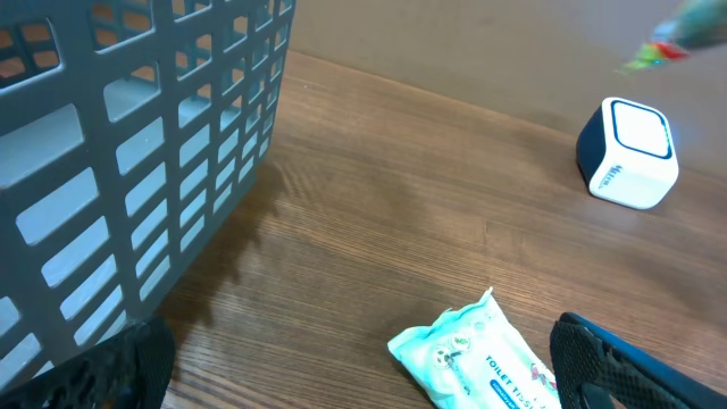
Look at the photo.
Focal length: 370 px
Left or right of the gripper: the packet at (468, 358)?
For the packet at (468, 358), it's right.

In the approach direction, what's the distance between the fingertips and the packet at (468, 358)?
Estimated 87 mm.

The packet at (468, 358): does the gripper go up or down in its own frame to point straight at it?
You'd move down.

